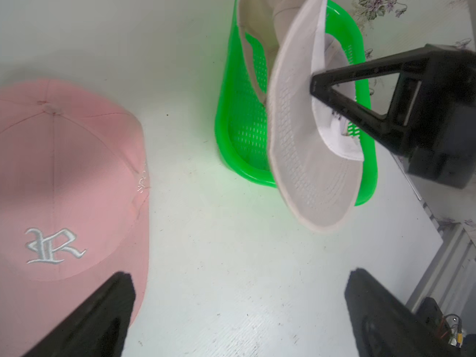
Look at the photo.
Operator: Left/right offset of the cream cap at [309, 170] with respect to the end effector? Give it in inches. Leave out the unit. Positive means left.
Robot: -2.2
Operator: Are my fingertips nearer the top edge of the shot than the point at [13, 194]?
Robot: no
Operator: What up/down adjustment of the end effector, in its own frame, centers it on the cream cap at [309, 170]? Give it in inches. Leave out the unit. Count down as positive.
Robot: 0.9
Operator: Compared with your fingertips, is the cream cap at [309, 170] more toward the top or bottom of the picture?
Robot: top
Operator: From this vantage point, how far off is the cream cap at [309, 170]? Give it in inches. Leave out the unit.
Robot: 8.0
